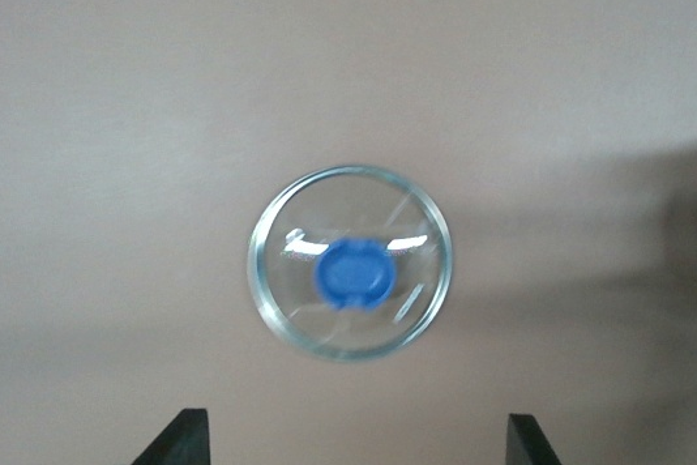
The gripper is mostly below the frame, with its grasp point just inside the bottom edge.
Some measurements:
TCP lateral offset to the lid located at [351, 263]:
2 centimeters to the left
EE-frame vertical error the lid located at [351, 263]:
3 centimeters up
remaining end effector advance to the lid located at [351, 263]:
24 centimeters
